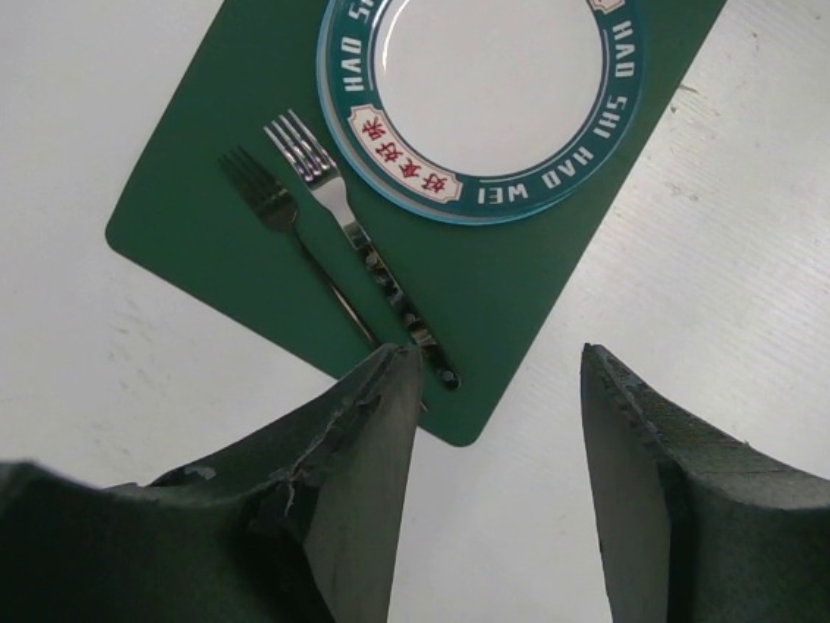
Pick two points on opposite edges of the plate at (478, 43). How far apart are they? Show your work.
Actual size ≈ 20.5 cm
Edge pixels: (318, 71), (641, 71)
Apparent size = 641 - 318 = 323 px
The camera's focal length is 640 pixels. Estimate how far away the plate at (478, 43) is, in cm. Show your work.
Depth = focal length * actual size / apparent size = 640 * 20.5 / 323 = 40.6 cm
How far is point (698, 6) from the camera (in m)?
0.413
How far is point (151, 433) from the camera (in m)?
0.436
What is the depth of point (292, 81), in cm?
42.1
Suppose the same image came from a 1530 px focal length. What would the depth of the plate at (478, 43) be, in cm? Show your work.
Depth = focal length * actual size / apparent size = 1530 * 20.5 / 323 = 97.1 cm
